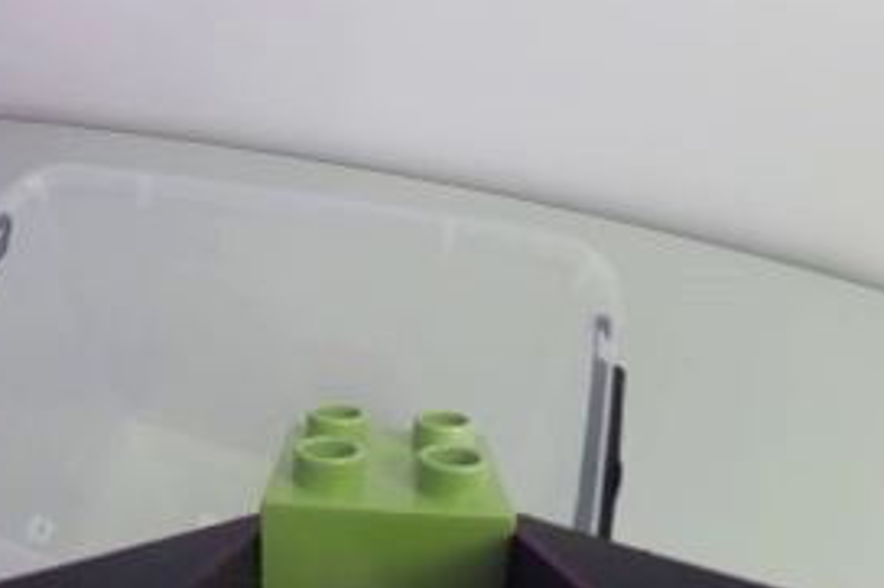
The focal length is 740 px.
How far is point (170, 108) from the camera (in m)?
0.635
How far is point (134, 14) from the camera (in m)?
0.566
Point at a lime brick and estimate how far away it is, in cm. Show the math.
Position in the image: (394, 531)
Endpoints: (258, 524), (515, 524)
Apparent span = 515 - 258 = 257 px
Physical span ≈ 3.2 cm
Distance from the camera = focal length × physical span / apparent span = 740 × 3.2 / 257 = 9.2 cm
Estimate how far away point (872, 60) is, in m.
0.407
